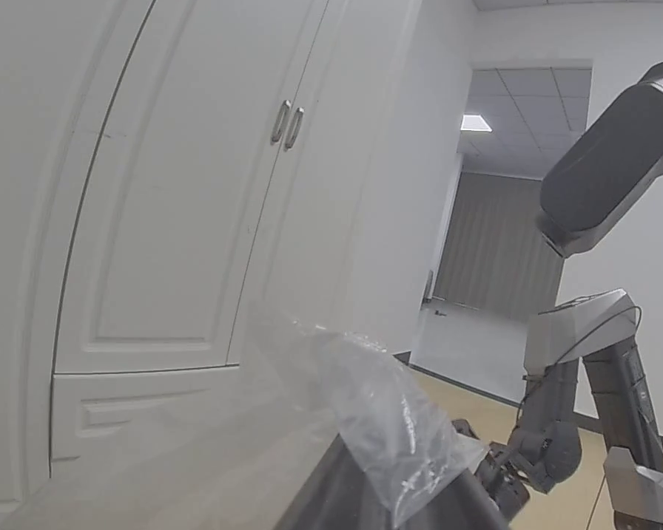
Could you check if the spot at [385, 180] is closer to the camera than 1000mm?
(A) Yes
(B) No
B
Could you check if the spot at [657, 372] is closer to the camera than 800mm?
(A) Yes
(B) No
B
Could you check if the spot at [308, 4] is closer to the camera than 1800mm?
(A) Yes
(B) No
A
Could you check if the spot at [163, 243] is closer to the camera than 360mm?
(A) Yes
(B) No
B
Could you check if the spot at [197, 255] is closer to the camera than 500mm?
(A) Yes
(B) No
B
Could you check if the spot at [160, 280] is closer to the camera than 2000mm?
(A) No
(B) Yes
B
